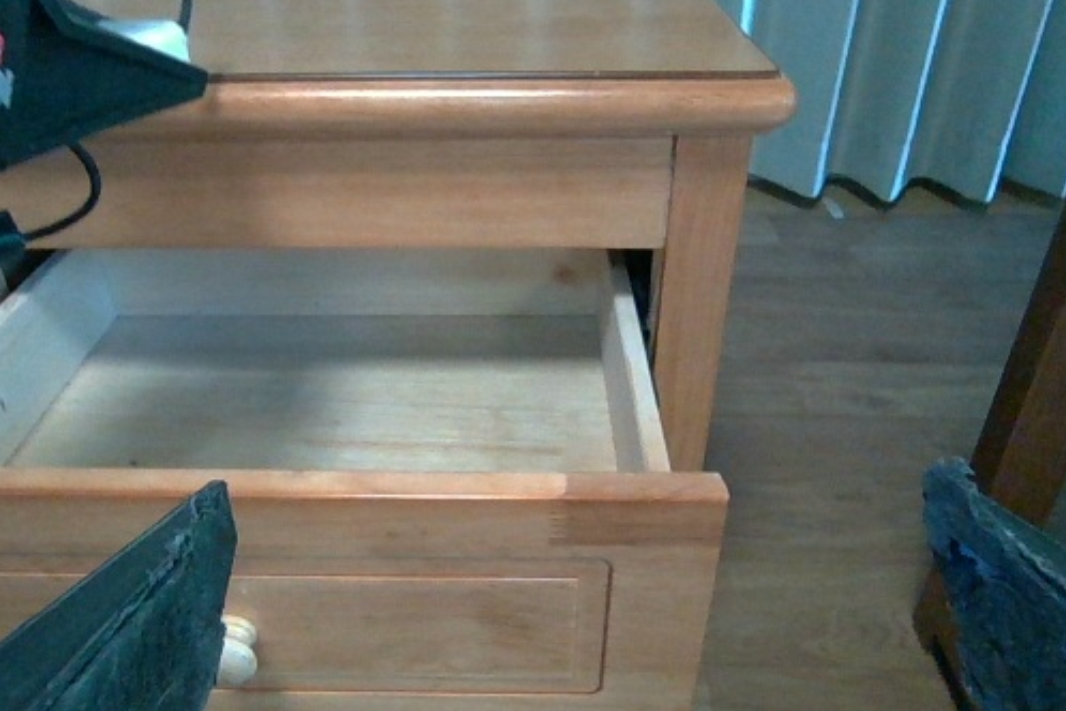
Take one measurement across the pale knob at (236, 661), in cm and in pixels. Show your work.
Real size ≈ 2.5 cm
Opposite edges: (236, 617), (236, 686)
Apparent size = 686 - 617 = 69 px
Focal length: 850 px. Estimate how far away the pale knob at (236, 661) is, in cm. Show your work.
Distance from the camera = focal length · real size / apparent size = 850 · 2.5 / 69 = 30.8 cm
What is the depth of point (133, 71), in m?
0.32
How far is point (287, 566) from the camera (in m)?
0.31
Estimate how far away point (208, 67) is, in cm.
40.5
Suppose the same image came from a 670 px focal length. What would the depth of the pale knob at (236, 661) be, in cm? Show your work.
Distance from the camera = focal length · real size / apparent size = 670 · 2.5 / 69 = 24.3 cm
